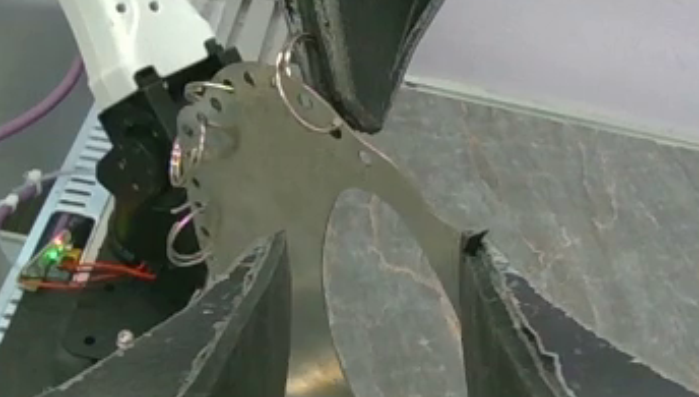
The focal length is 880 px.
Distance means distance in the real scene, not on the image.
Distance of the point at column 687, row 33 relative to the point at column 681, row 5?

About 3.2 centimetres

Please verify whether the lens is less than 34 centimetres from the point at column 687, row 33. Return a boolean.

False

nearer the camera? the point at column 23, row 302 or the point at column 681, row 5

The point at column 23, row 302

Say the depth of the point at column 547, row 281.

About 63.2 centimetres

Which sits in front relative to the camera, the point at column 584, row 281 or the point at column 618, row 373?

The point at column 618, row 373

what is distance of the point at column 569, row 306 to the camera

About 61.9 centimetres

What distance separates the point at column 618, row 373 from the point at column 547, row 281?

About 55.8 centimetres

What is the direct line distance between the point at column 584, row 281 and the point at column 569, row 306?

About 2.9 centimetres

